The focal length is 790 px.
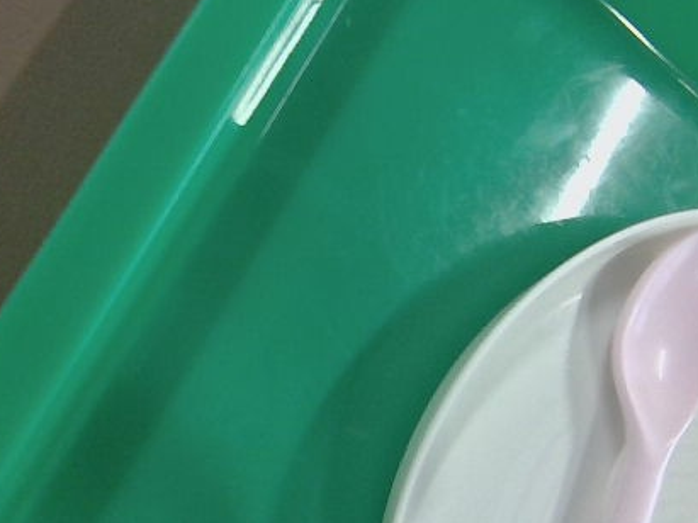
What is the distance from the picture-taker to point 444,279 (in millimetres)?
184

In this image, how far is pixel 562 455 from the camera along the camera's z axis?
0.190 metres

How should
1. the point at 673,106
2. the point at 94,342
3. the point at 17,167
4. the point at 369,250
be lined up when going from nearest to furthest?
the point at 94,342 < the point at 17,167 < the point at 369,250 < the point at 673,106

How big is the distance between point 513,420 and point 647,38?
10.3 cm

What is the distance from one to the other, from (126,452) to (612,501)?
0.116 m

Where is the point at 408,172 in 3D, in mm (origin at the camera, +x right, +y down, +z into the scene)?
(14, -20, 181)

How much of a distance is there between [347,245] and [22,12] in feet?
0.260

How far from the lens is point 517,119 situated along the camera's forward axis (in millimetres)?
191

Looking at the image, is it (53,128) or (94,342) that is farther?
(53,128)

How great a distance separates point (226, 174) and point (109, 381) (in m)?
0.048

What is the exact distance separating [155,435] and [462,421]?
68 mm

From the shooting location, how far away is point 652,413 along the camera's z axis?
19.0 cm

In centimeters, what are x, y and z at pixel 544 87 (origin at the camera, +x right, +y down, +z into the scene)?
(4.8, -4.2, 19.3)

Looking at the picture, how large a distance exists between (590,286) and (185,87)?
10.8 centimetres

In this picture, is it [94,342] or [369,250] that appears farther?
[369,250]

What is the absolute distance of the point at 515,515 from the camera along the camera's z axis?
0.185m

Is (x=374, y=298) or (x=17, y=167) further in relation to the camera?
(x=374, y=298)

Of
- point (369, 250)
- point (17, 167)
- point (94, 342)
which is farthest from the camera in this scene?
point (369, 250)

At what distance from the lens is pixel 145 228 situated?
132 mm

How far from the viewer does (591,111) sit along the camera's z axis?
7.81 inches

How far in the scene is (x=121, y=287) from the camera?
5.14 inches

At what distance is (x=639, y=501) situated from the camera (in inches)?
7.53

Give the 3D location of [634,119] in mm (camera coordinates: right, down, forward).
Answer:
(73, -36, 203)
